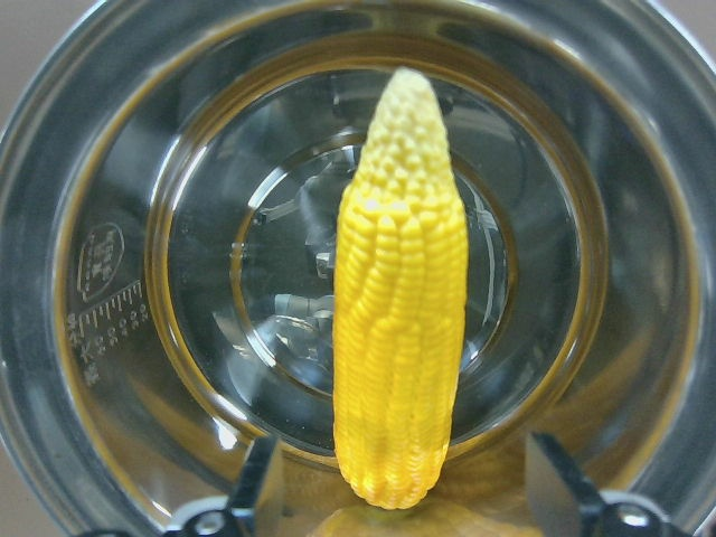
Q: How far the fingers are from the corn at [401, 251]? A rough figure will do.
A: approx 6 centimeters
